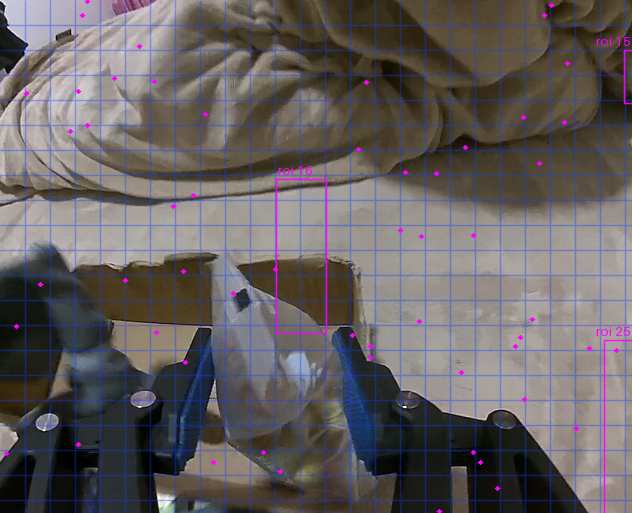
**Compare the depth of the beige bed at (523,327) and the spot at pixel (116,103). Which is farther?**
Comparing how far the beige bed at (523,327) and the spot at pixel (116,103) are from the camera, the farther is the spot at pixel (116,103).

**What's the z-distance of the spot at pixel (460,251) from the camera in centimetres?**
Measured from the camera, the spot at pixel (460,251) is 24.3 centimetres away.

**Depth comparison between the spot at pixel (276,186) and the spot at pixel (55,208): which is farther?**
Comparing how far the spot at pixel (276,186) and the spot at pixel (55,208) are from the camera, the farther is the spot at pixel (55,208).

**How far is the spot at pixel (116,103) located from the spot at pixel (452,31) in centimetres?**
The distance of the spot at pixel (116,103) from the spot at pixel (452,31) is about 34.3 centimetres.

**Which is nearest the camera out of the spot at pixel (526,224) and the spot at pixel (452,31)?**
Depth-wise, of the spot at pixel (526,224) and the spot at pixel (452,31), the nearer is the spot at pixel (452,31).

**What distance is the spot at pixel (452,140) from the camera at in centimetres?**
The distance from the camera to the spot at pixel (452,140) is 30.6 centimetres.

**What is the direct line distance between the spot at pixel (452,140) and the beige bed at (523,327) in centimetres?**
The beige bed at (523,327) lies at a distance from the spot at pixel (452,140) of about 19.8 centimetres.

